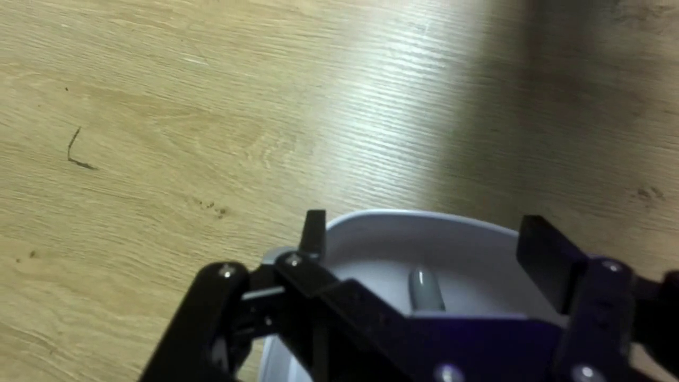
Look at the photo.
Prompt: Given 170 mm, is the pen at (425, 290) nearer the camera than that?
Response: Nope

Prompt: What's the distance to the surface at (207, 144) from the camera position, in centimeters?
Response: About 30.0 cm

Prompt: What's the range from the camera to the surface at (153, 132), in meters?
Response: About 0.305 m

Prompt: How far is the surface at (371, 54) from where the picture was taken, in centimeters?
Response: About 31.6 cm

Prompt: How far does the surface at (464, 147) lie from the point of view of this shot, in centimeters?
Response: About 29.5 cm

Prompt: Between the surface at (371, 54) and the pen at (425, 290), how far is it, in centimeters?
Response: About 18.9 cm

